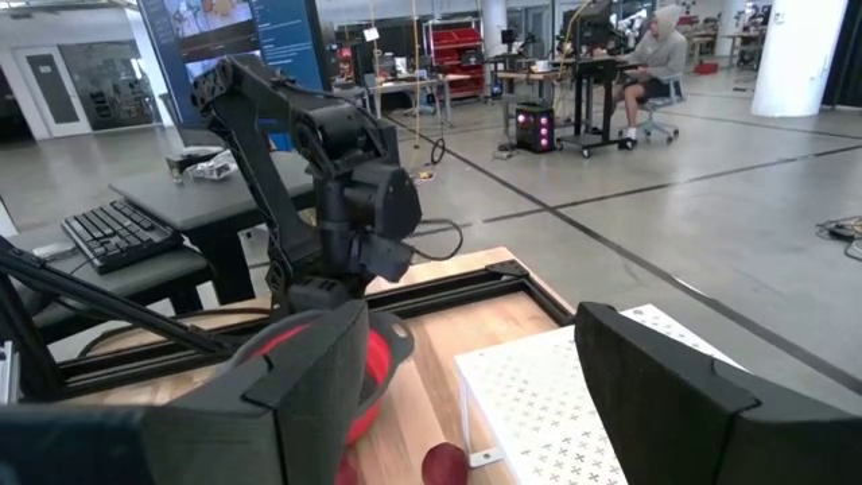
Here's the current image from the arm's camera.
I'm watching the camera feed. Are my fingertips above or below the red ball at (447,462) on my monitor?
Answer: In the image, the fingertips are above the red ball at (447,462).
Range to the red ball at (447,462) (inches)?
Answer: The z-distance from the camera to the red ball at (447,462) is 16.5 inches.
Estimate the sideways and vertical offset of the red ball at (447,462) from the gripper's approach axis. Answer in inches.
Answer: The sideways and vertical offset from the gripper's axis to the red ball at (447,462) is 0.2 inches right and 11.4 inches down.
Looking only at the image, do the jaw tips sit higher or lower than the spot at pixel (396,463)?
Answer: The jaw tips are higher in the image.
